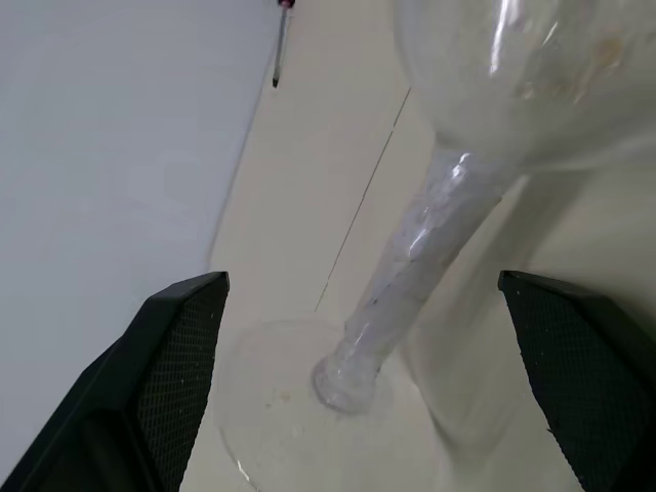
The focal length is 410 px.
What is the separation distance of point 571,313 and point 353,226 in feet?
0.524

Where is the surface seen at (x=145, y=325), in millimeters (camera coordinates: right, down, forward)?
(-31, 13, 68)

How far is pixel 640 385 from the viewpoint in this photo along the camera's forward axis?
0.200 ft

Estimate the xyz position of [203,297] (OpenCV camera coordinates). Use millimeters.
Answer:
(-25, 10, 84)

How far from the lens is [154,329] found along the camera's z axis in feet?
0.219

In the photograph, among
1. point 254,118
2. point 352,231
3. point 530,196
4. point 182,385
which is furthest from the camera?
point 254,118

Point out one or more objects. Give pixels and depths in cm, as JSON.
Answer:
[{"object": "stem", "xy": [411, 255], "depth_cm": 10.1}]

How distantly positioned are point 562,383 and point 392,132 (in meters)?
0.154

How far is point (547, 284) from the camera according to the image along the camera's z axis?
8.5cm

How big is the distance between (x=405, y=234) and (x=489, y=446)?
6.3cm

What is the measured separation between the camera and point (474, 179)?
0.089m

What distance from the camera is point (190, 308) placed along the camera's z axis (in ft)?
0.249

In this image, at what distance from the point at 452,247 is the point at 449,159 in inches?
0.86

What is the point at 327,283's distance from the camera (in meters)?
0.242

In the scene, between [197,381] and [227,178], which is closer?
[197,381]

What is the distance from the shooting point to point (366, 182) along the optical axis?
0.734 ft

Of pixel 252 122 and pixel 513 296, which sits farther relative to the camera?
pixel 252 122

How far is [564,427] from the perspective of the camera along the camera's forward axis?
7.5 cm
